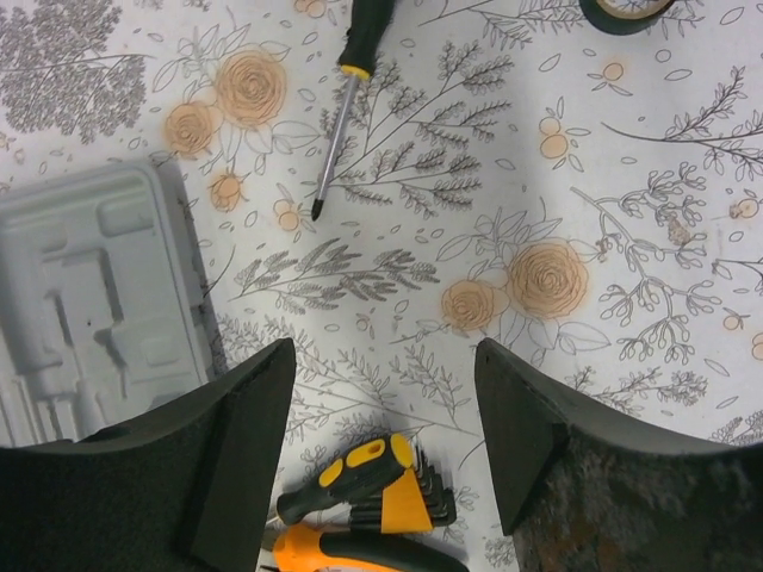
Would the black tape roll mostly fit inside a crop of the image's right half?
Yes
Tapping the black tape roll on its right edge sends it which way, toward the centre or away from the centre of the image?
Toward the centre
